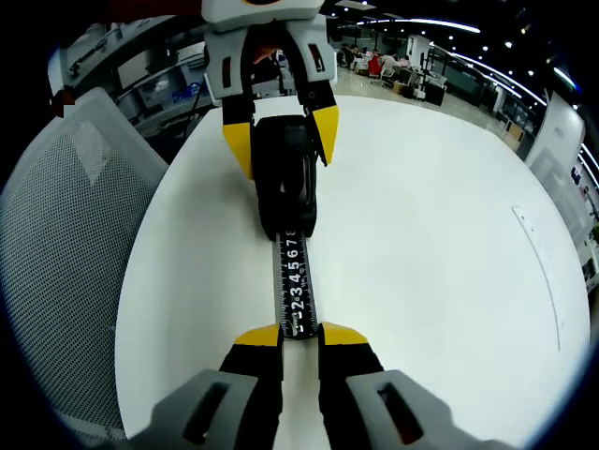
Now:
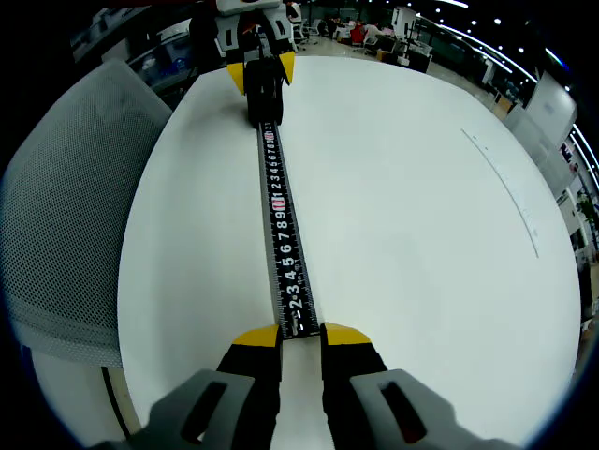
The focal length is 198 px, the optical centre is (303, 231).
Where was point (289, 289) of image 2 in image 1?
moved
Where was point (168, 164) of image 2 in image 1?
[152, 276]
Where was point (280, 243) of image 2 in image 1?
moved
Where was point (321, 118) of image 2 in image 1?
[368, 221]
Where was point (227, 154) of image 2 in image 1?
[231, 288]
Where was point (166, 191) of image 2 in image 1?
[152, 328]
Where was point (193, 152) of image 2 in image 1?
[183, 266]
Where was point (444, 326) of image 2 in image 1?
out of view
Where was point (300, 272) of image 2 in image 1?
moved
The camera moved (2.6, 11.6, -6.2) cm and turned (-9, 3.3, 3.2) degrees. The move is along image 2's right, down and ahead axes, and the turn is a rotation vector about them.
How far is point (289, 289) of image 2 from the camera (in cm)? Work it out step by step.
In image 1: it moved, so can't triangulate
Depth ≈ 13.1 cm
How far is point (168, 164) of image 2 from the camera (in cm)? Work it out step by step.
In image 1: (152, 276)
Lens distortion: too large to triangulate
Depth ≈ 20.4 cm
